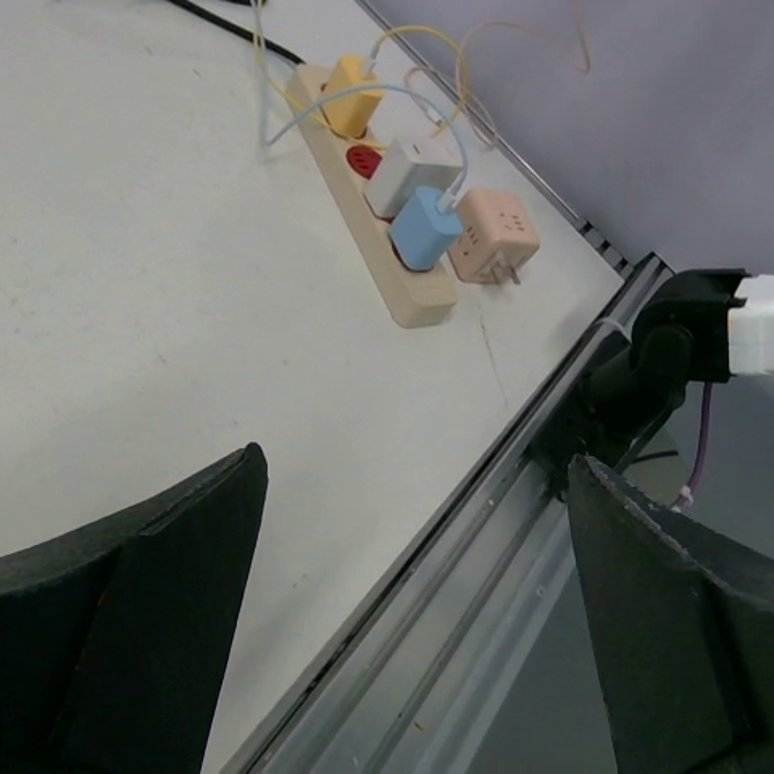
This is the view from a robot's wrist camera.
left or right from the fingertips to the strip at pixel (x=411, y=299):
Left
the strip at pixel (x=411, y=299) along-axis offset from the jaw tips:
26 centimeters
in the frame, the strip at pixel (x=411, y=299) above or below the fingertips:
Above
